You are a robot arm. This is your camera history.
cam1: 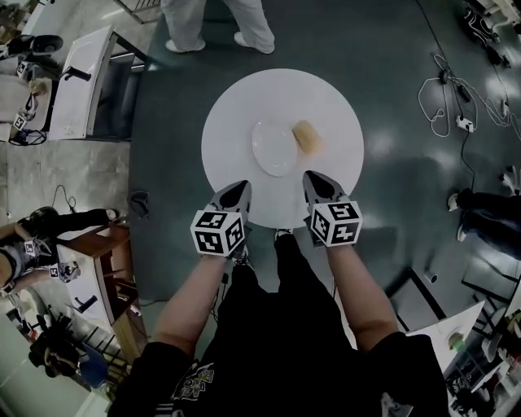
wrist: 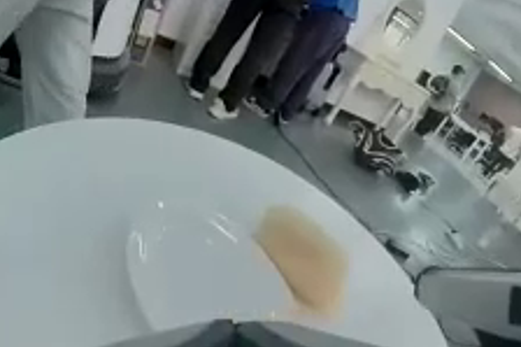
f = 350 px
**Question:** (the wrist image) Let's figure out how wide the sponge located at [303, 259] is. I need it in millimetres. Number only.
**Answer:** 56

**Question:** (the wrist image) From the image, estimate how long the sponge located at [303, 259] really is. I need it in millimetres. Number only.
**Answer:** 110

